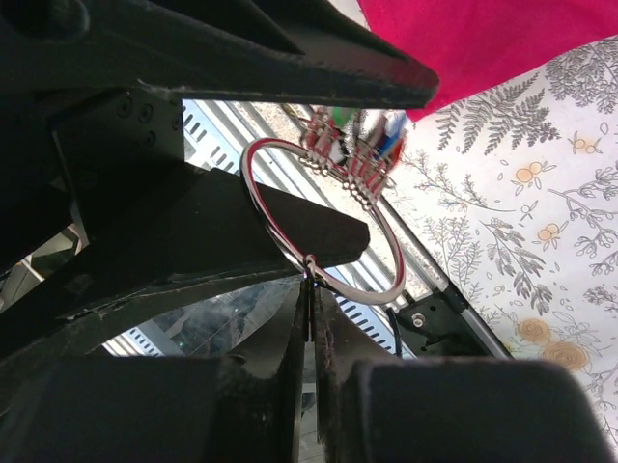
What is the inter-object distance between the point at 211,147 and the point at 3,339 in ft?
1.120

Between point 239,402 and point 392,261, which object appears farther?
point 392,261

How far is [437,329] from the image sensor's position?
0.404m

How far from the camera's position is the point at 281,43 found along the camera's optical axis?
77 millimetres

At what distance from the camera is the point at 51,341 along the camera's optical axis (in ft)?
0.321

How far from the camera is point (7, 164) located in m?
0.086

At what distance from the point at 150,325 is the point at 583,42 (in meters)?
0.628

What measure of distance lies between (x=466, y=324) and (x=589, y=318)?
0.350 feet

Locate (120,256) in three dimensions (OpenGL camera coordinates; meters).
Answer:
(-0.058, -0.006, -0.113)

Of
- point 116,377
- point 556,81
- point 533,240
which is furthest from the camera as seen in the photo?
point 533,240

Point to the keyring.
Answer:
[352,159]

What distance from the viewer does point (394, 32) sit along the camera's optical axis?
283 mm

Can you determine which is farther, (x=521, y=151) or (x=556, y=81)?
(x=521, y=151)

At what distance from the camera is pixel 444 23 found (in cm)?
26.7

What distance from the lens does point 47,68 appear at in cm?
5.7

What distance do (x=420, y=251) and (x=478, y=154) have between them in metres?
0.108

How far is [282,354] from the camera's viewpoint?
73mm

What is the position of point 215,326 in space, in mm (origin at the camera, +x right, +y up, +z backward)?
(-139, -131, -545)
